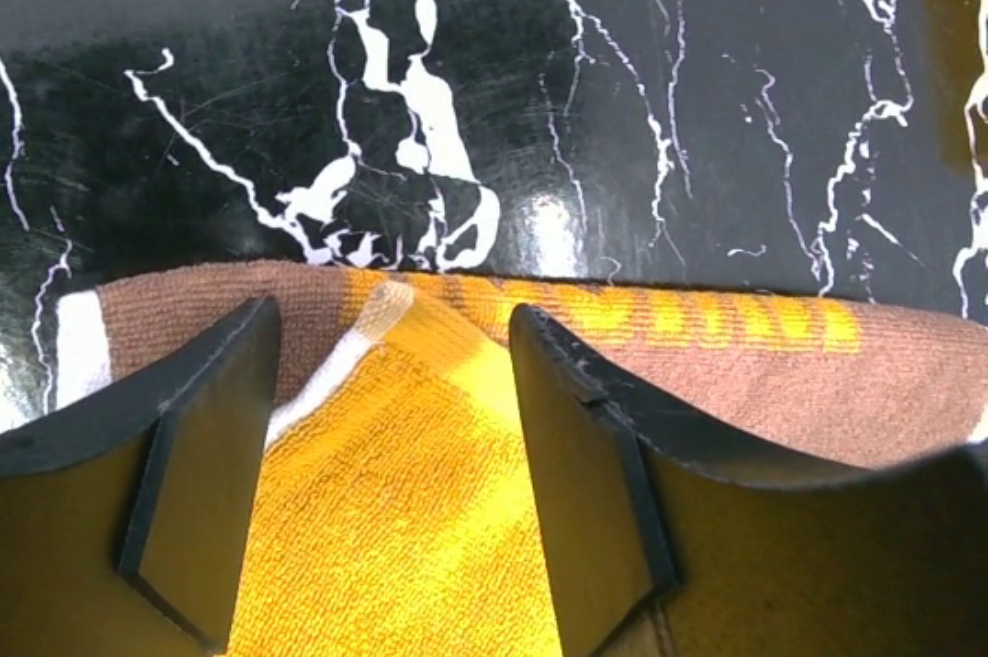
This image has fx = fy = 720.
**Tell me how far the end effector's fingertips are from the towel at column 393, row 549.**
The distance from the fingertips to the towel at column 393, row 549 is 2.1 in.

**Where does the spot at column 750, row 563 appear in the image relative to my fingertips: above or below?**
The spot at column 750, row 563 appears below the fingertips in the image.

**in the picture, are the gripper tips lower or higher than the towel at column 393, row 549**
The gripper tips are higher in the picture.

